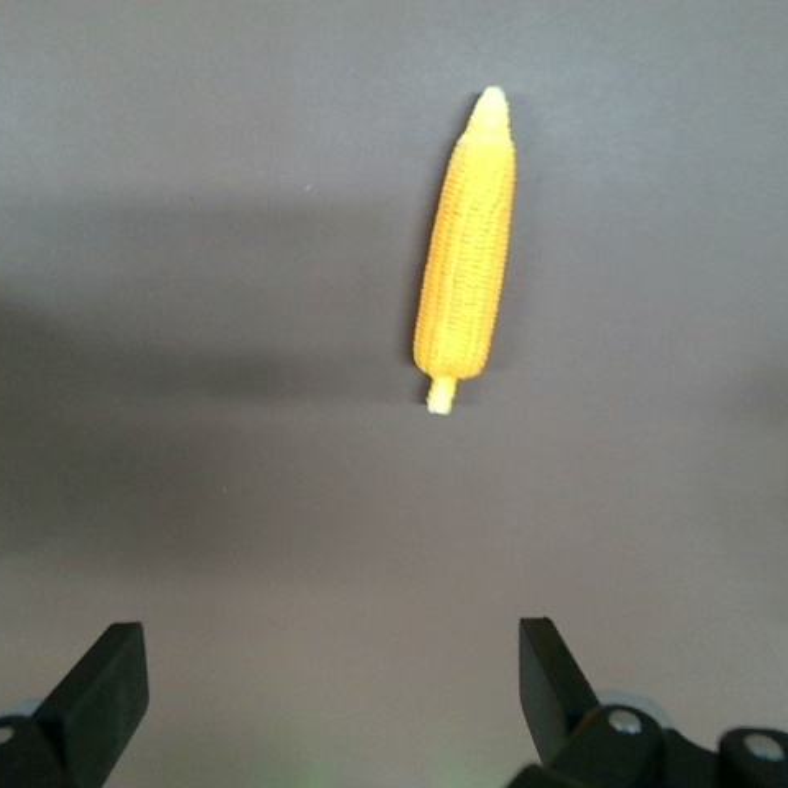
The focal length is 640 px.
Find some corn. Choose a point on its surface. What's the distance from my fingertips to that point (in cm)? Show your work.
Where the fingertips would meet: pixel (334, 627), depth ≈ 16.4 cm
Corn: pixel (468, 248), depth ≈ 38.7 cm
Forward = object depth − fingertip depth = 38.7 − 16.4 = 22.3 cm
Right of the fingertips ≈ 6.7 cm
Down from the fingertips ≈ -15.0 cm
Distance = √(forward² + right² + down²) = √(22.3² + 6.7² + (-15.0)²) = 27.7 cm
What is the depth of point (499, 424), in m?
0.473
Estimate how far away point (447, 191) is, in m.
0.388
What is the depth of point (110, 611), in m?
0.549
